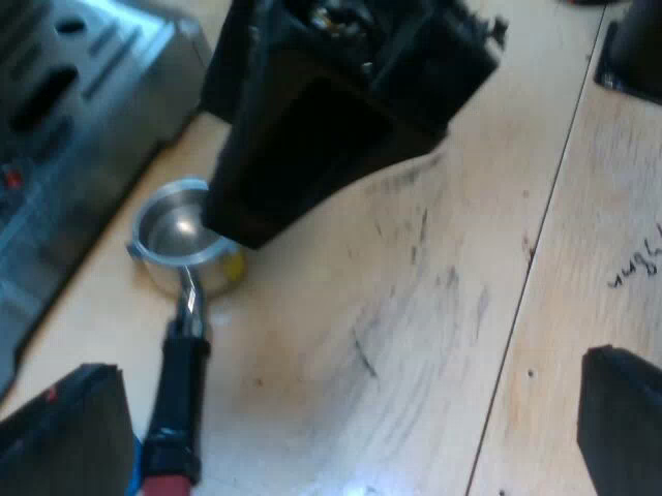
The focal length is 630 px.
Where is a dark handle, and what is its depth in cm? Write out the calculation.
Location: (171, 450)
Edges: (170, 474), (185, 336)
Span in pixels = sqrt((185 - 170)^2 + (474 - 336)^2) = 139 px
Actual span ≈ 7.1 cm
Depth = focal length * actual span / span in pixels = 630 * 7.1 / 139 = 32.2 cm
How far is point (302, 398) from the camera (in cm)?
34.2
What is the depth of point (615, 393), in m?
0.106
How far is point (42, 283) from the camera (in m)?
0.330
